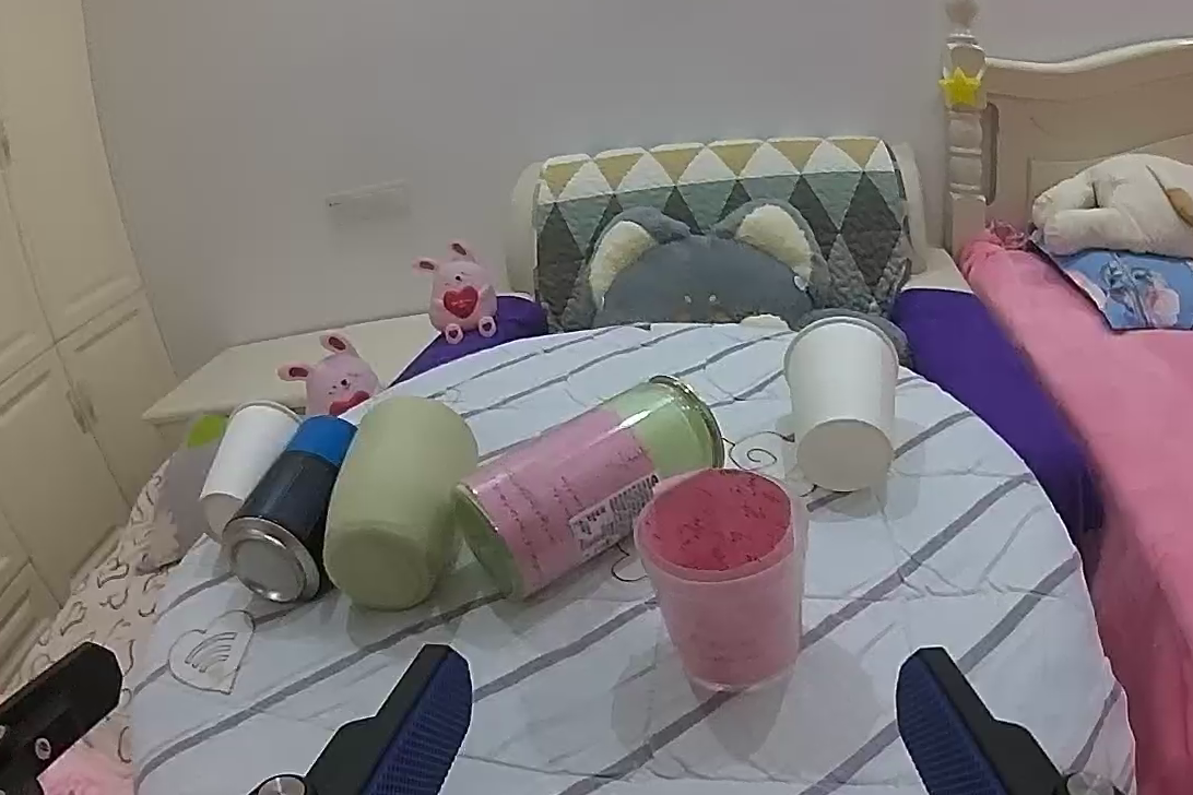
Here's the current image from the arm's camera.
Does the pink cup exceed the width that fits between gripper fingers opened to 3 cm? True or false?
True
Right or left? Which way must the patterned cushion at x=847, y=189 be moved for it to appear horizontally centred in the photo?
left
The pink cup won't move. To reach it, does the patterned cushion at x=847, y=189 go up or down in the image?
down
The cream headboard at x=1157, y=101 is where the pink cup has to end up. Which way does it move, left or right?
right
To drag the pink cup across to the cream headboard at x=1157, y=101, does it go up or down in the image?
up
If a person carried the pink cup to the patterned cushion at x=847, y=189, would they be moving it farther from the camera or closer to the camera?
farther
